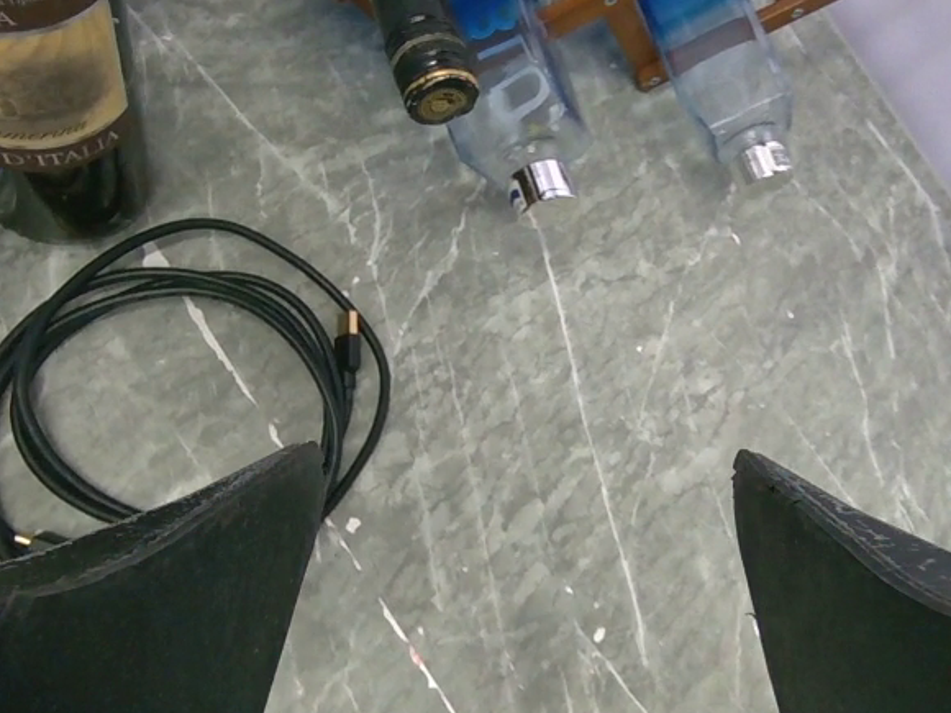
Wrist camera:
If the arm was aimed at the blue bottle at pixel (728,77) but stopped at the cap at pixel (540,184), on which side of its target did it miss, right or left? left
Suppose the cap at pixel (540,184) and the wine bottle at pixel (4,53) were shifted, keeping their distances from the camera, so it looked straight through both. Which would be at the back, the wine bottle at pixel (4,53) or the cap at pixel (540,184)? the cap
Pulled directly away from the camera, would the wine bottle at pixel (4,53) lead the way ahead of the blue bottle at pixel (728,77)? no
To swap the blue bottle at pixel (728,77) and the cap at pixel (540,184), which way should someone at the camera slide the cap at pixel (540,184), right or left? right
